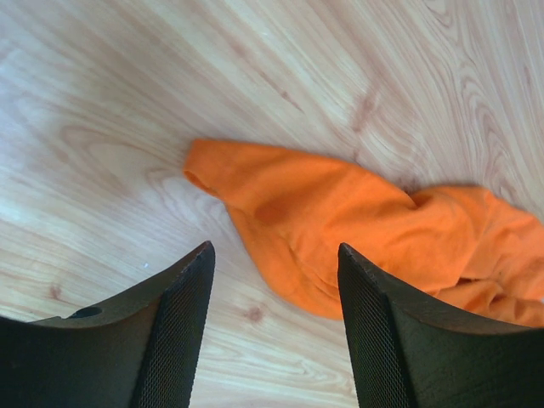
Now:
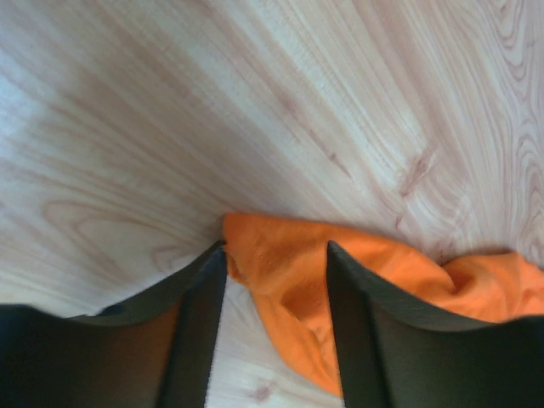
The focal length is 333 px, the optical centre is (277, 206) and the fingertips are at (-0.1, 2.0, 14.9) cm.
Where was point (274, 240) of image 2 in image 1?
[240, 161]
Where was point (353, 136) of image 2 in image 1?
[299, 76]
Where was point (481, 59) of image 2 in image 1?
[406, 10]
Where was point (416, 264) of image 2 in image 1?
[376, 185]
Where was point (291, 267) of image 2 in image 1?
[259, 184]
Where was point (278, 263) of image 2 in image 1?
[246, 180]
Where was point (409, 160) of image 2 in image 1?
[355, 99]
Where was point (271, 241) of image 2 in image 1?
[237, 162]
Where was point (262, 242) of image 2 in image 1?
[229, 163]
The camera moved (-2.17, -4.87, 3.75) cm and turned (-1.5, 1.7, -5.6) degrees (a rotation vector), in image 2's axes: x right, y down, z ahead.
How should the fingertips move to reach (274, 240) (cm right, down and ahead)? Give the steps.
In image 1: (240, 161)
Lens distortion: small
Without the rotation = (240, 161) rotated by (1.5, -1.7, 5.6) degrees = (235, 148)
Disparity in y = 148 − 240 = -92 px
Pixels from centre = 148 − 206 = -58 px
Depth = (focal length × move down − pixels from centre × move ahead) / disparity = (333 × (-4.87) − (-58) × 3.75) / (-92) = (-1621.71 − (-217.5)) / (-92) = -1404.21 / (-92) = 15.3 cm
Right of the camera = (x − centre x) × depth / focal length = (274 − 277) × 15.3 / 333 = -0.1 cm
Down from the camera = (y − centre y) × depth / focal length = (240 − 206) × 15.3 / 333 = 1.6 cm
From the fingertips = (right, down, depth) − fingertips = (-0.1, 1.6, 15.3) − (-0.1, 2.0, 14.9) = (0.0, -0.4, 0.4) cm
Between the fingers? maybe
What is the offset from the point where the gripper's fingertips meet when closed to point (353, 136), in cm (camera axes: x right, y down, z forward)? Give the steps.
In image 1: (299, 76)
Lens distortion: small
Without the rotation = (299, 76) rotated by (1.5, -1.7, 5.6) degrees = (302, 68)
Disparity in y = 68 − 136 = -68 px
Pixels from centre = 68 − 206 = -138 px
Depth = (focal length × move down − pixels from centre × move ahead) / disparity = (333 × (-4.87) − (-138) × 3.75) / (-68) = (-1621.71 − (-517.5)) / (-68) = -1104.21 / (-68) = 16.2 cm
Right of the camera = (x − centre x) × depth / focal length = (353 − 277) × 16.2 / 333 = 3.7 cm
Down from the camera = (y − centre y) × depth / focal length = (136 − 206) × 16.2 / 333 = -3.4 cm
From the fingertips = (right, down, depth) − fingertips = (3.7, -3.4, 16.2) − (-0.1, 2.0, 14.9) = (3.8, -5.4, 1.3) cm
Between the fingers? no
